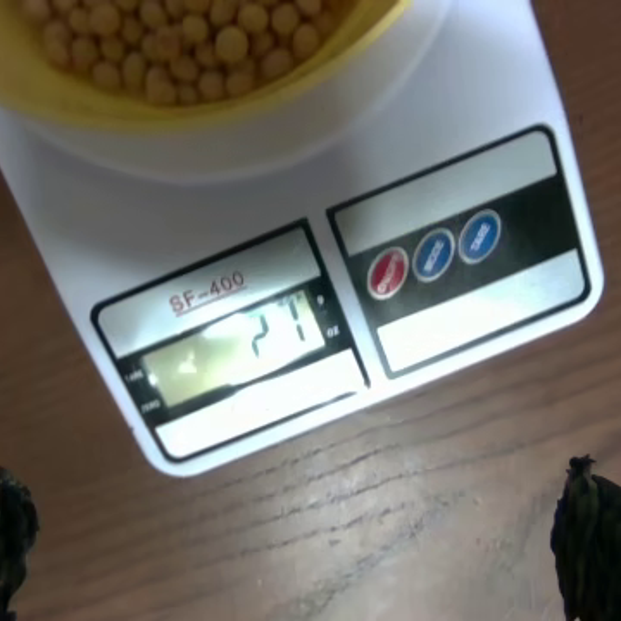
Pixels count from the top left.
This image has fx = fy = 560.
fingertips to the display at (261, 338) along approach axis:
7 centimeters
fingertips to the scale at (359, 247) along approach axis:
8 centimeters
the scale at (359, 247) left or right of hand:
Right
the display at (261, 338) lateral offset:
1 centimeter left
